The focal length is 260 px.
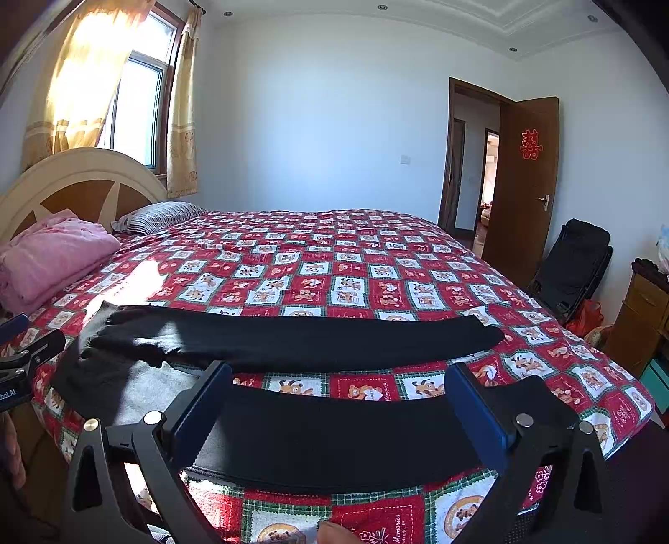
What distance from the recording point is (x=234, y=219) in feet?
4.38

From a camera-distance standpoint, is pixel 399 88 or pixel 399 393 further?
pixel 399 88

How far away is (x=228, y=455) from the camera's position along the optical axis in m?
0.23

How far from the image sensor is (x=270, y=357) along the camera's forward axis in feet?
1.20

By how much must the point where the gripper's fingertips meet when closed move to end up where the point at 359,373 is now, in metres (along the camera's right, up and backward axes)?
(0.032, -0.091, -0.239)

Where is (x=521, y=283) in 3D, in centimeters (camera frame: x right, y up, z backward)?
(189.5, 5.0, -214.5)

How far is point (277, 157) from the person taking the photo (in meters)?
2.19

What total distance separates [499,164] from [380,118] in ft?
5.02

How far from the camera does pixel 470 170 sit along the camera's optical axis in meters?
3.64

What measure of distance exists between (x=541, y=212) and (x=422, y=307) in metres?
2.23

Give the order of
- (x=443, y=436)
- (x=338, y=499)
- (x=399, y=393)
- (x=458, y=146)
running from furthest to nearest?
(x=458, y=146), (x=399, y=393), (x=443, y=436), (x=338, y=499)

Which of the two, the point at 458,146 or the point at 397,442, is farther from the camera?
the point at 458,146

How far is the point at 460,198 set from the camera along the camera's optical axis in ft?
12.69

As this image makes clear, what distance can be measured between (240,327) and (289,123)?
7.553 ft

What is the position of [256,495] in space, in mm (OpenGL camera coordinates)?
(-87, -224, -200)

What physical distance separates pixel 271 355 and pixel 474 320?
1.332 ft

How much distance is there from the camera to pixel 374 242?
39.38 inches

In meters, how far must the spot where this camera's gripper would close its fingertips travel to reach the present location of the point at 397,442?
0.20

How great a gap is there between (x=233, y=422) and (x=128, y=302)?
460 mm

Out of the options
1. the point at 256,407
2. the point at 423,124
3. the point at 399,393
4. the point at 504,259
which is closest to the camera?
the point at 256,407

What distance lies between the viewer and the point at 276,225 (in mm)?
1184

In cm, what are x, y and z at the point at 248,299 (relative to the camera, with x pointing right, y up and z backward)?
(-20.1, -2.6, -56.4)

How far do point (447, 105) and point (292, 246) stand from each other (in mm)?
2374

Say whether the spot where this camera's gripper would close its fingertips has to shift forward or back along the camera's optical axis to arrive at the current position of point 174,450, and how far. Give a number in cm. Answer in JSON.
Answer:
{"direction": "back", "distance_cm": 7.1}

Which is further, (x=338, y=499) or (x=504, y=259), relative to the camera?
(x=504, y=259)

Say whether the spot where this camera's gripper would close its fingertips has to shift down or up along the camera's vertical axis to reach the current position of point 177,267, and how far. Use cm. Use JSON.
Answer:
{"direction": "up", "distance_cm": 9.9}

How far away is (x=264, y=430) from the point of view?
0.26 metres
